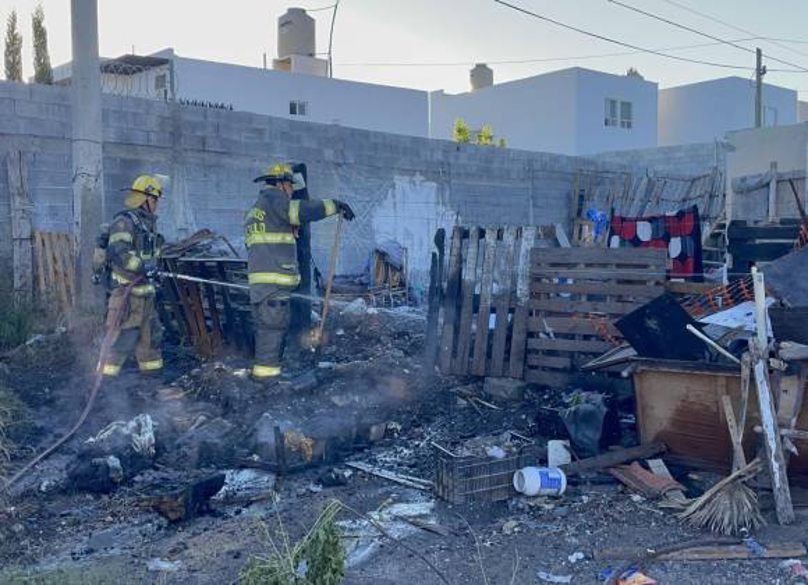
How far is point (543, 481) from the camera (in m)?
5.121
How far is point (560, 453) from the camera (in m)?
5.609
